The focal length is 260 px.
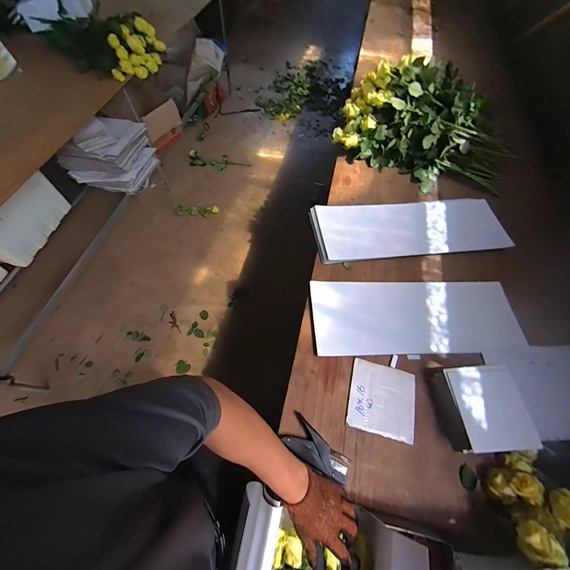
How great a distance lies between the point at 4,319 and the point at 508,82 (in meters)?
3.473

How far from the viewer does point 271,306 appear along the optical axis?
5.214 feet

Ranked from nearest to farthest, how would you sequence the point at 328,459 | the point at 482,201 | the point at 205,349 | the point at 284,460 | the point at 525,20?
the point at 284,460, the point at 328,459, the point at 482,201, the point at 205,349, the point at 525,20

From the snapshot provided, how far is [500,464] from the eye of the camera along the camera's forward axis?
55.9cm

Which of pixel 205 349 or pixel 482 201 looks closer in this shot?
pixel 482 201

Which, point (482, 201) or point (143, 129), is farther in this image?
point (143, 129)

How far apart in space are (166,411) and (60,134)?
1.361 m

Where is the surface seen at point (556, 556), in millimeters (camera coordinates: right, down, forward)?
(438, 437, 415)

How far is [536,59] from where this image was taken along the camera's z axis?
1518mm

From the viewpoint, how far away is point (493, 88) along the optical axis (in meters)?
1.751

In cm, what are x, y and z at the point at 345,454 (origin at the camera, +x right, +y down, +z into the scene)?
(13.3, 37.0, 56.3)

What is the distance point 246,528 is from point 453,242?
0.957 metres

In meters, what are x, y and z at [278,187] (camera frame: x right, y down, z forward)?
(-0.055, -0.781, 2.053)

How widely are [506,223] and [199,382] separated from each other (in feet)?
5.612

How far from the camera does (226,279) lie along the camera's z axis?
1.648 meters

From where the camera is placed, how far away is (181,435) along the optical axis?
0.842 ft

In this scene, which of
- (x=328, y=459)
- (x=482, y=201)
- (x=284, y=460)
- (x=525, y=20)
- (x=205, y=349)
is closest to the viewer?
(x=284, y=460)

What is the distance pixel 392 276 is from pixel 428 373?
0.286 metres

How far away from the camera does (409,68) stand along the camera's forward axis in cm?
96.3

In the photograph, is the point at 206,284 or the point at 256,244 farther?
the point at 256,244

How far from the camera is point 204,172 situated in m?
2.082

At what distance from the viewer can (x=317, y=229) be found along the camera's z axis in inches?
32.04

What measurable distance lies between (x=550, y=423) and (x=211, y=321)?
1398 mm
